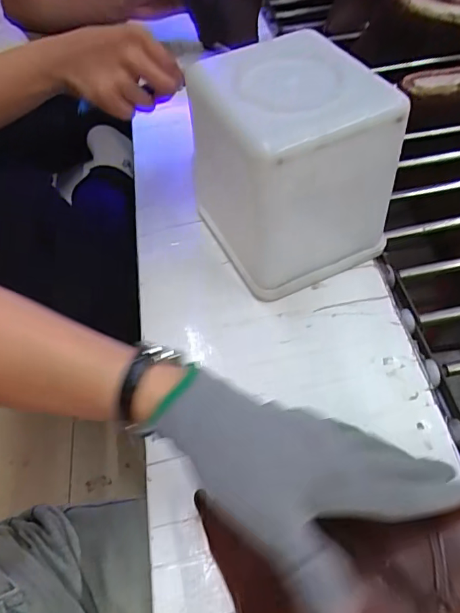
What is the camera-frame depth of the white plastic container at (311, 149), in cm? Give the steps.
Opposite edges: (294, 32), (294, 292)
Real size across the line of sight ~ 23.8 cm
Apparent size = 292 - 32 = 260 px
Focal length ~ 480 px
Depth = focal length * real size / apparent size = 480 * 23.8 / 260 = 43.9 cm
